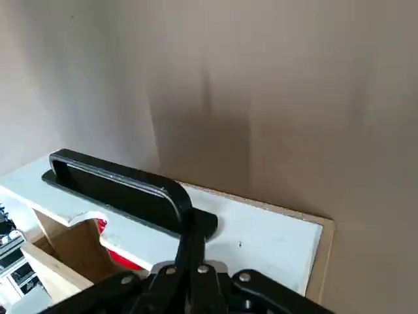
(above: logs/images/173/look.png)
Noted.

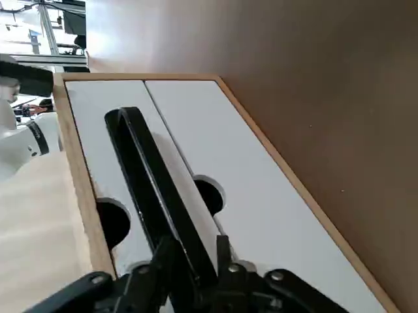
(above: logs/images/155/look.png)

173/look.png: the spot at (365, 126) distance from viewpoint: 9.6 inches.
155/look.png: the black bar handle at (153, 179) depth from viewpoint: 7.0 inches.
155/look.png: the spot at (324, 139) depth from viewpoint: 9.4 inches.
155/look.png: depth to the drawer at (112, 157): 8.2 inches.
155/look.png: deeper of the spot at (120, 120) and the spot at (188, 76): The spot at (188, 76).
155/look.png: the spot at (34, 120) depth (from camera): 25.4 inches.
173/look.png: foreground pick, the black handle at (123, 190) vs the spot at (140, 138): The black handle at (123, 190).
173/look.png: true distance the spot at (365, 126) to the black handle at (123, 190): 9.2 inches.
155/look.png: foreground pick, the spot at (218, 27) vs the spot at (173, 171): The spot at (173, 171).
